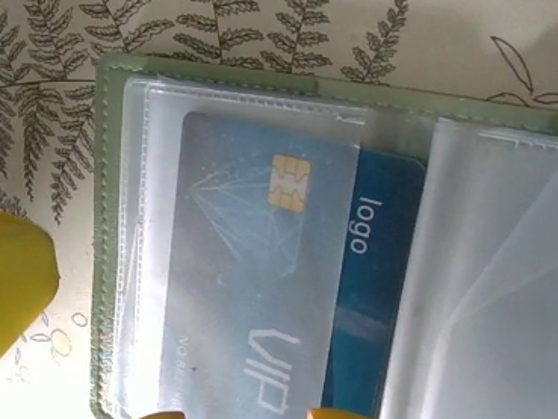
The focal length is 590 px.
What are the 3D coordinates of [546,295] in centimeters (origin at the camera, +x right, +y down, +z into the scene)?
(4.6, 1.5, 10.3)

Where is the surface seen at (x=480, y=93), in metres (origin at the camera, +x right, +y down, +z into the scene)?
(0.036, -0.021, 0.110)

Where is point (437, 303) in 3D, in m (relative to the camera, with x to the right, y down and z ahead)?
(0.030, 0.018, 0.112)

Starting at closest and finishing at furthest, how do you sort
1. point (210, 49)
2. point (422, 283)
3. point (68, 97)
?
point (422, 283) → point (210, 49) → point (68, 97)

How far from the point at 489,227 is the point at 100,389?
5.02 inches

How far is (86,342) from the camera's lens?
17.6 centimetres

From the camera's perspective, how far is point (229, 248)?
0.442 ft

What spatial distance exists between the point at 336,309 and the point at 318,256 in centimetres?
1.2

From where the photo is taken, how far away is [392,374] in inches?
4.72

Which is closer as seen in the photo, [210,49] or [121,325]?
[210,49]

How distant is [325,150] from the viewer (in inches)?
4.70

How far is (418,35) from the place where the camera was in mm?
112

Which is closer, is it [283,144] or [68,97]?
[283,144]

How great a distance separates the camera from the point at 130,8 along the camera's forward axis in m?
0.143

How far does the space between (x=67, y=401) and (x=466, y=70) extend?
0.156 meters

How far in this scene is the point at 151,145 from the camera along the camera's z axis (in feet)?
0.486

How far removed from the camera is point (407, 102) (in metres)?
0.116

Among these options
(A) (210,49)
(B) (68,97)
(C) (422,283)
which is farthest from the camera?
(B) (68,97)

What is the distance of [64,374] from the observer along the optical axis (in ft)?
0.607

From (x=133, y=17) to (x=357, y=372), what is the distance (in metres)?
0.098

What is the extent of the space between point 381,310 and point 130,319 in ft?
0.258

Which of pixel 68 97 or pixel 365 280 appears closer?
pixel 365 280
